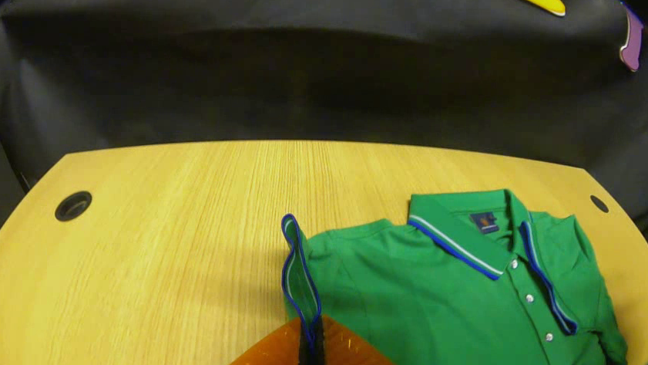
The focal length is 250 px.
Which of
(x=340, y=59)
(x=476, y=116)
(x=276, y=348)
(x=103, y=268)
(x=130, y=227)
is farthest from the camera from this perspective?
(x=476, y=116)

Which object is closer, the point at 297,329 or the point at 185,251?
the point at 297,329

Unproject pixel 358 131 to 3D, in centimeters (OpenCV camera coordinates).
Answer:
(4.2, -7.1, 29.4)

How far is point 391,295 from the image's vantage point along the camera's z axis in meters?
0.149

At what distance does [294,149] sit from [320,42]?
14.0 centimetres

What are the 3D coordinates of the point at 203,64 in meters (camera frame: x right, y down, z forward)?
(-0.124, -0.150, 0.216)

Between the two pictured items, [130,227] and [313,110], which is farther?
[313,110]

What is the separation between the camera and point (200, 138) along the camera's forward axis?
275 mm

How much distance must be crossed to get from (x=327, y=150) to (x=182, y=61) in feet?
0.673

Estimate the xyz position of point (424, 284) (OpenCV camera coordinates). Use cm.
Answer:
(7.5, 8.1, 15.5)

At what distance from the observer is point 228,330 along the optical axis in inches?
4.79

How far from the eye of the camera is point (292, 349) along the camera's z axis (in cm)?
9.1

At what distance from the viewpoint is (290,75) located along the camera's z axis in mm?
240

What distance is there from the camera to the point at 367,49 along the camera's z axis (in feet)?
0.744

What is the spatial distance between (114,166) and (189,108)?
13.3cm

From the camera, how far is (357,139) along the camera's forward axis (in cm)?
30.0

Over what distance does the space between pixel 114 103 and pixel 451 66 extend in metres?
0.414

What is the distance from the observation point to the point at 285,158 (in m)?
0.263

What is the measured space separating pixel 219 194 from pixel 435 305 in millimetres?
210

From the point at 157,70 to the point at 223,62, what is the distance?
3.16 inches

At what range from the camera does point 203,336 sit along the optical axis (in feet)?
0.378

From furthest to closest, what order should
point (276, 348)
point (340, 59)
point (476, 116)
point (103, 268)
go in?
point (476, 116)
point (340, 59)
point (103, 268)
point (276, 348)

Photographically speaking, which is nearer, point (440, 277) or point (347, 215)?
point (440, 277)
